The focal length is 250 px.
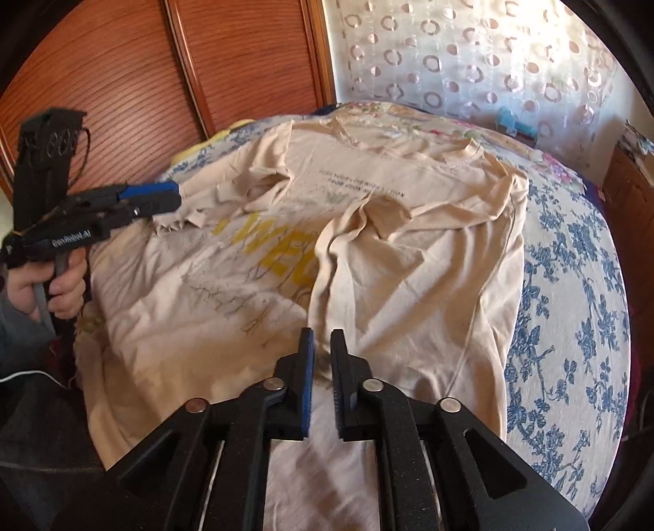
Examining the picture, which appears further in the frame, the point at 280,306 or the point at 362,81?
the point at 362,81

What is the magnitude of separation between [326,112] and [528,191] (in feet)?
4.073

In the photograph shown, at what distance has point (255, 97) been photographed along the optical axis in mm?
857

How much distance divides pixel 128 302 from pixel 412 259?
0.816 feet

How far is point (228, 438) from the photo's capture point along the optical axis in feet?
0.174

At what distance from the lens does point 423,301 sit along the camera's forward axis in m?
0.147

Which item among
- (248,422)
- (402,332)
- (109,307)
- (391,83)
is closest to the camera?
(248,422)

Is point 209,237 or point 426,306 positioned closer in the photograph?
point 426,306

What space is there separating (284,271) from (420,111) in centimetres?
139.8

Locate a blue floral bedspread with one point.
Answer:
(572, 286)

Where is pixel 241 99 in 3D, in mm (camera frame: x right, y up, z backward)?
(-315, 694, -814)

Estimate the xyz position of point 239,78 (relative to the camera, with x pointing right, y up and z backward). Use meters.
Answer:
(-0.319, 0.764, -0.750)

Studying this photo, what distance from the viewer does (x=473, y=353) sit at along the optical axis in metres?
0.115

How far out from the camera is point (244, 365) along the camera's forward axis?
0.134 m

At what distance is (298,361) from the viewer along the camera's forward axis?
9.2 centimetres

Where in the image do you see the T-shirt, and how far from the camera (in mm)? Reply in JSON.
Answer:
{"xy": [408, 286], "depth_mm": 156}

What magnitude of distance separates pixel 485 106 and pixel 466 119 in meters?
0.203

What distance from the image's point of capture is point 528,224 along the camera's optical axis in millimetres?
185

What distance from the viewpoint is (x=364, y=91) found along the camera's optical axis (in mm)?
1762
